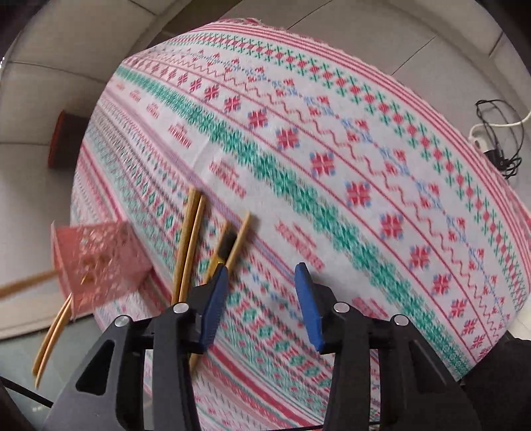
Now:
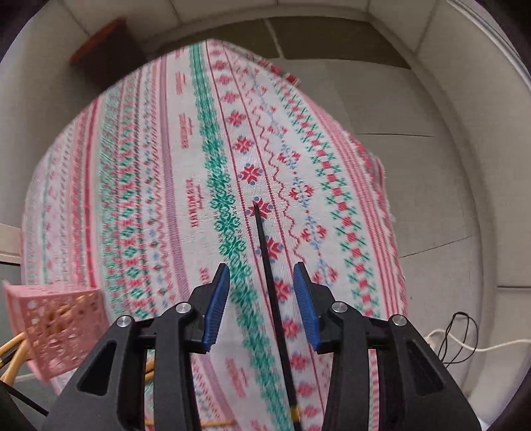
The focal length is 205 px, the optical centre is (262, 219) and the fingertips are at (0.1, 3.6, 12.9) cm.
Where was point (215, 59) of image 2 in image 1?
[150, 68]
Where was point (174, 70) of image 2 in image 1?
[127, 94]
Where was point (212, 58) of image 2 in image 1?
[147, 69]
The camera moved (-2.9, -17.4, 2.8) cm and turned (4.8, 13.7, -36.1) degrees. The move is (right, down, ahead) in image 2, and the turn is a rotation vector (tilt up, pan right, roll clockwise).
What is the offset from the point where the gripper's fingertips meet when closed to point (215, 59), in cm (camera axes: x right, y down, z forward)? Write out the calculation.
In image 1: (150, 68)
Lens distortion: too large to triangulate
Estimated depth ≈ 17.2 cm
Right of the camera ≈ -5.2 cm
Down from the camera ≈ -17.8 cm
Offset = (right, down, depth) - fingertips = (-5.2, -17.8, 17.2) - (0.1, 3.6, 12.9) = (-5.3, -21.4, 4.3) cm
Would closing now pinch that exact spot? no
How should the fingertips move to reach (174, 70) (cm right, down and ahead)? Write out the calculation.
In image 1: (127, 94)
Lens distortion: too large to triangulate
Estimated depth ≈ 17.2 cm
Right of the camera ≈ -10.1 cm
Down from the camera ≈ -17.1 cm
Offset = (right, down, depth) - fingertips = (-10.1, -17.1, 17.2) - (0.1, 3.6, 12.9) = (-10.2, -20.7, 4.3) cm
Would closing now pinch that exact spot? no
